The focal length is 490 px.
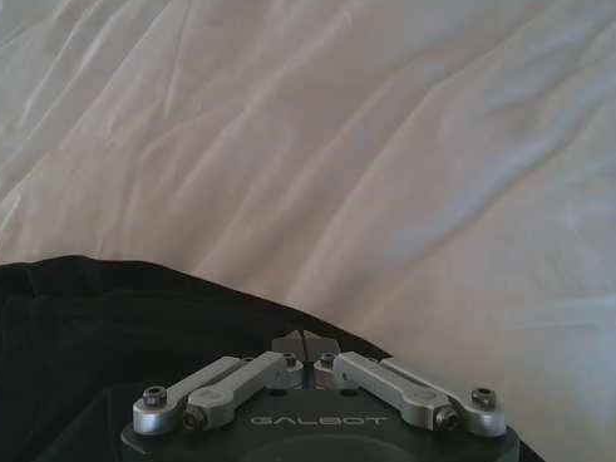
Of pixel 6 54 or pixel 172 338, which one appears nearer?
pixel 172 338

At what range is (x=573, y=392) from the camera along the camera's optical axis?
233 millimetres

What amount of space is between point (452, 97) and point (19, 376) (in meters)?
0.330

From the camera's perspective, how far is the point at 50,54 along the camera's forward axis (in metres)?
0.597

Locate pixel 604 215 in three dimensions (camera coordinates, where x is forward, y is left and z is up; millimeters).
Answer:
(274, -160, 8)

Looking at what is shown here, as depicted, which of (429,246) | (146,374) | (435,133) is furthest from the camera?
(435,133)

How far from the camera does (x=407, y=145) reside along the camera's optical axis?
0.340m

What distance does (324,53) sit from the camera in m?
0.415

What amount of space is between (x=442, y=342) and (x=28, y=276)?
268 mm

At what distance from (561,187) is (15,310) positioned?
0.332m

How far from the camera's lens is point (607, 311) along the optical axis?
0.811ft

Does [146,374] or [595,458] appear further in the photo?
[146,374]

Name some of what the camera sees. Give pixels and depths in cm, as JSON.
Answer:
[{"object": "black cloth", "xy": [31, 354], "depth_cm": 27.1}]

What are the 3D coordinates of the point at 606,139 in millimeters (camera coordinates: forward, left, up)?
(301, -177, 54)

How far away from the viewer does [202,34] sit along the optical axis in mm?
491

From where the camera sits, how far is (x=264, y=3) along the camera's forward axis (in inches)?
19.54

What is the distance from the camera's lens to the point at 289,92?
40.0cm

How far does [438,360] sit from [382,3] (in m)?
0.317
